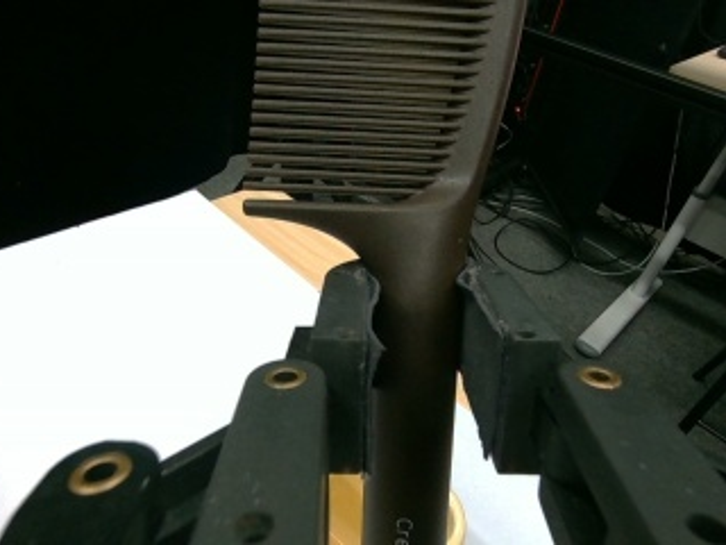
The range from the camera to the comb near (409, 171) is 0.1 m.
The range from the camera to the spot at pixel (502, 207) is 1.9 m.
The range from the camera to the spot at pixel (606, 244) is 1.8 m.
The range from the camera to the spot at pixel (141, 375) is 0.3 m.
